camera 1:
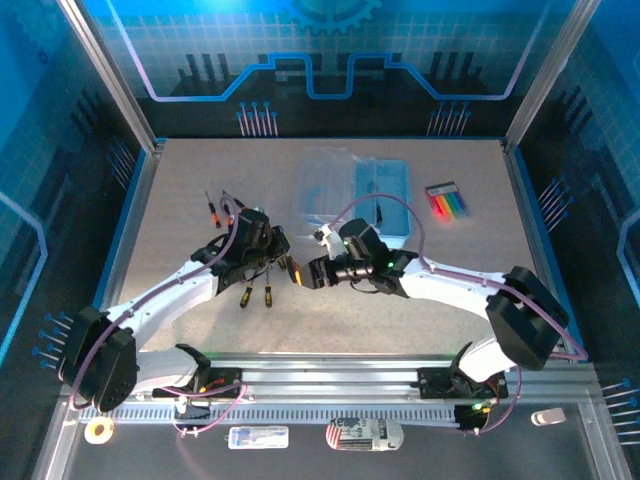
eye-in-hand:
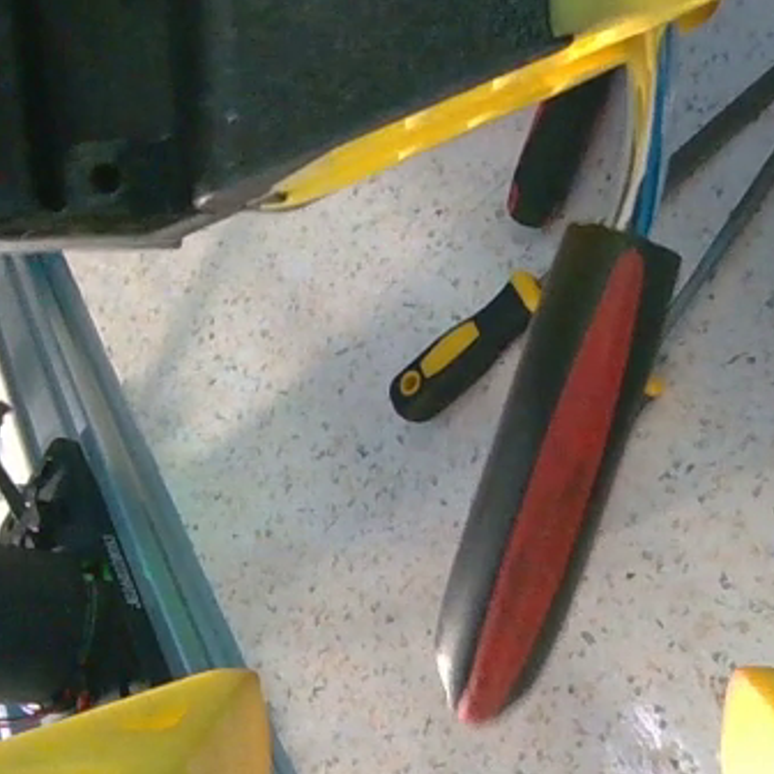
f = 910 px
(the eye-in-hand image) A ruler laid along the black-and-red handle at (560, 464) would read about 2.6 inches.
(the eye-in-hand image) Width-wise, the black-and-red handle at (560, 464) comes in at 0.6 inches.
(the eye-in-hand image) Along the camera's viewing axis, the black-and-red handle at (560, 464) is 4.3 inches out.
